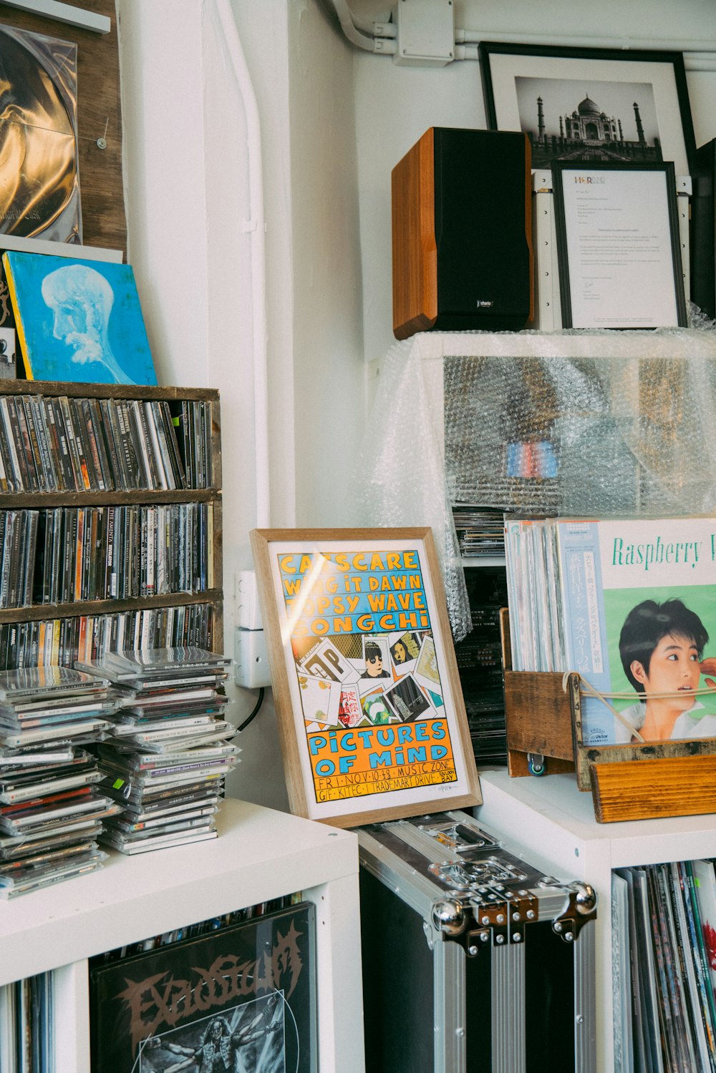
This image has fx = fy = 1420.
1. Does the stack of cd cases at (x=165, y=746) or the framed taj mahal photograph sit farther from the camera? Tell me briefly.
the framed taj mahal photograph
2. Looking at this photo, what's the depth of the wooden bookshelf speaker? Tell me briefly.
7.1 feet.
3. In terms of distance to the camera, which is greater: the spot at pixel (x=579, y=89) or the spot at pixel (x=626, y=920)? Answer in a sentence.
The spot at pixel (x=579, y=89) is further.
4. Compute the depth of the spot at pixel (x=660, y=282) in camera coordinates. Answer in a sentence.
The camera is 7.6 feet from the spot at pixel (x=660, y=282).
5. please estimate depth for the spot at pixel (x=422, y=252)
Answer in a sentence.
That's 7.2 feet.
6. Between the framed taj mahal photograph at (x=589, y=104) and the spot at pixel (x=660, y=282), how far is it? Answer in a sentence.
I'd say 1.3 feet.
7. What distance is there between the stack of cd cases at (x=165, y=746) and the wooden bookshelf speaker at (x=462, y=232)? Tell me briefly.
Estimated: 3.0 feet.
